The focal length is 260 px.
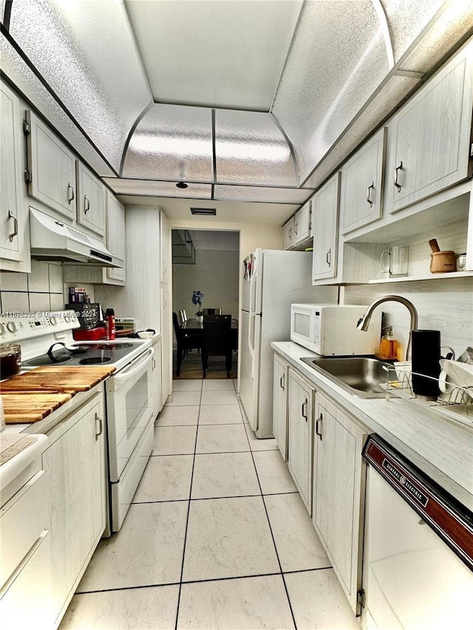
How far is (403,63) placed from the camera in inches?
40.8

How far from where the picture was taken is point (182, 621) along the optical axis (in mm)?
1033

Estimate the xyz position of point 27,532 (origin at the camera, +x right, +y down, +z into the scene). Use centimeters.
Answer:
(-55, 57, 69)

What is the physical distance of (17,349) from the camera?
49.9 inches

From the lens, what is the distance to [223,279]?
6.68 m

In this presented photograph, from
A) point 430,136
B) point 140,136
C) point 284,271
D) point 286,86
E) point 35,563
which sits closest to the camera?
point 35,563

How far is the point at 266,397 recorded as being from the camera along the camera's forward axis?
7.89 feet

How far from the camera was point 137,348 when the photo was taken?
1.92 metres

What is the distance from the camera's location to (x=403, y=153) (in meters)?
1.21

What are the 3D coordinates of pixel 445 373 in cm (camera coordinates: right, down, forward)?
(73, 20, 92)

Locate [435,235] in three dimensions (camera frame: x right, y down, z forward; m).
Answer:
(1.06, -0.43, 1.40)

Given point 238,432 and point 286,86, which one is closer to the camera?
point 286,86

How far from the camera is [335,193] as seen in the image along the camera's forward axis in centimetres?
184

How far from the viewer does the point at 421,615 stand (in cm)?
65

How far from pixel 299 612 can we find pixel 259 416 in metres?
1.36

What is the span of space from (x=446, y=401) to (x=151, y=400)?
194cm

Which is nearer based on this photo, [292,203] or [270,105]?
[270,105]

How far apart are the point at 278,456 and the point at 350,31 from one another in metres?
2.58

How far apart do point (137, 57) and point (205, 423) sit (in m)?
2.76

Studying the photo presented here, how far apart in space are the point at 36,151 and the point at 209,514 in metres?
2.17

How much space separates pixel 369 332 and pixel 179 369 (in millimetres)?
3153

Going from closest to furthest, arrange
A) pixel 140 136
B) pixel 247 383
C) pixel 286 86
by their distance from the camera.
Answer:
pixel 286 86 → pixel 140 136 → pixel 247 383
